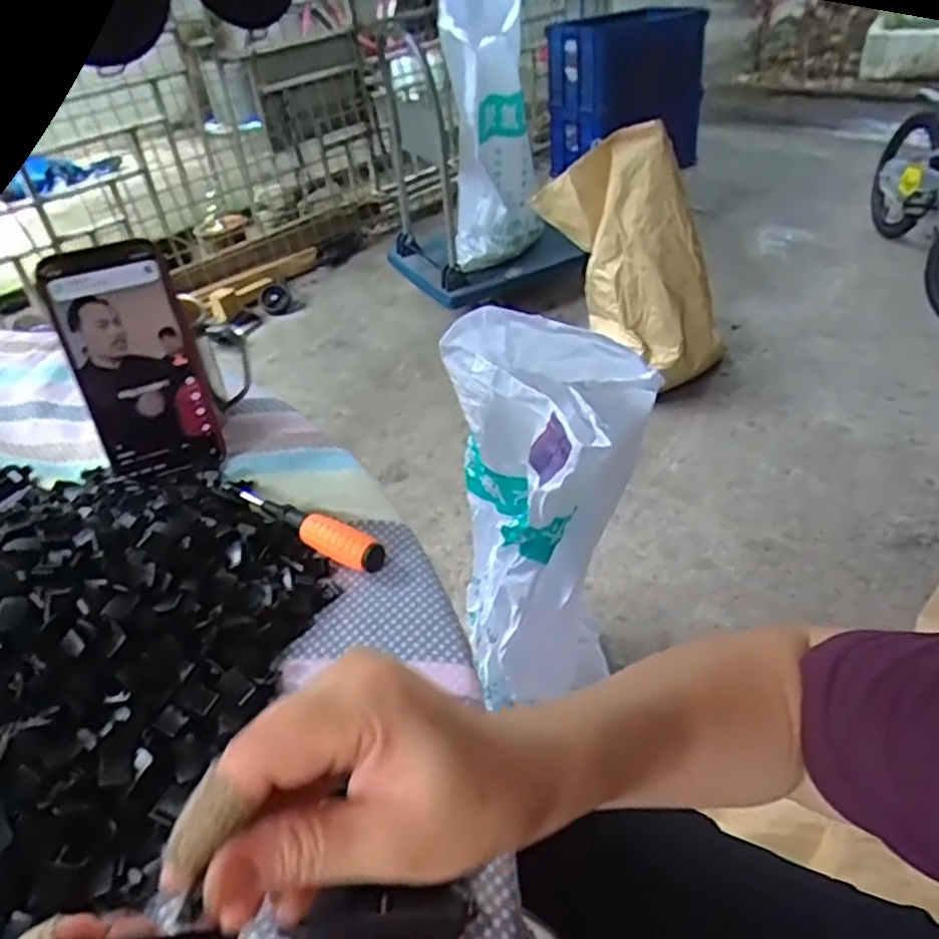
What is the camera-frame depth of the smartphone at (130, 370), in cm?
48.9
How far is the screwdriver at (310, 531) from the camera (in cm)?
45.6
